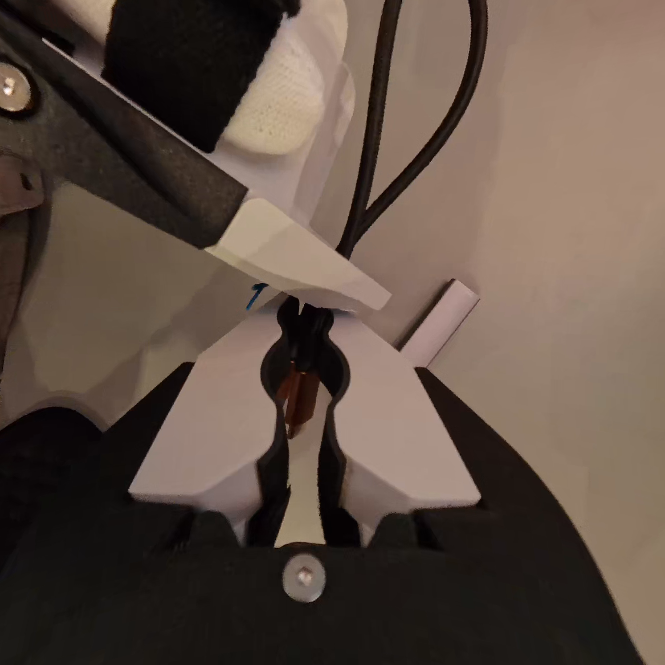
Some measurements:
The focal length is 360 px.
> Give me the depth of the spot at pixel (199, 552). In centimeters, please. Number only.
5.1
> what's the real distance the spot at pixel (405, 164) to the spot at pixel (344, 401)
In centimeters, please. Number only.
20.6
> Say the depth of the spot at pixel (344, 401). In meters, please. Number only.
0.085
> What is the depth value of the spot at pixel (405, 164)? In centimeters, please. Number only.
24.1
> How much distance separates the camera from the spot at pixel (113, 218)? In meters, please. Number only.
0.247
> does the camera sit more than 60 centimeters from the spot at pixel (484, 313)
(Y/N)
N
